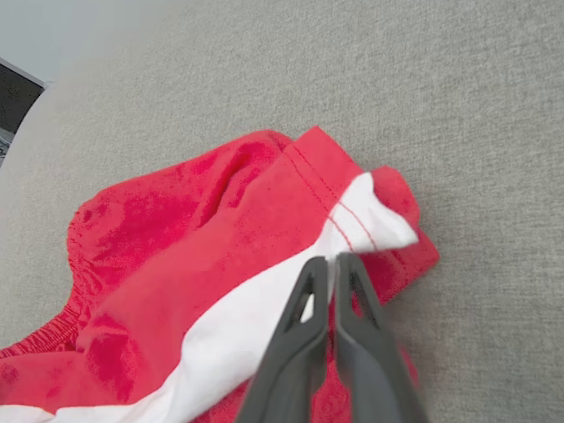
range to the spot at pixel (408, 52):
8.0 inches.
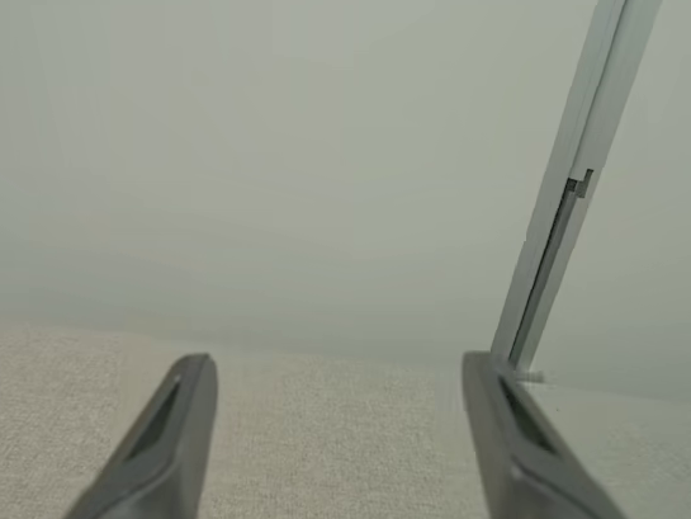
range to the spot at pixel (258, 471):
13.0 inches.
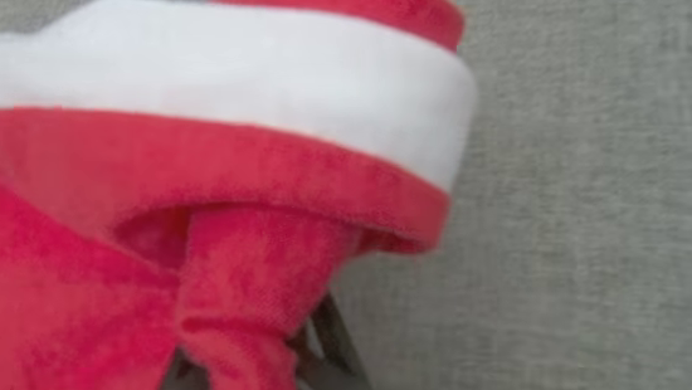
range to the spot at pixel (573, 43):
6.4 inches.
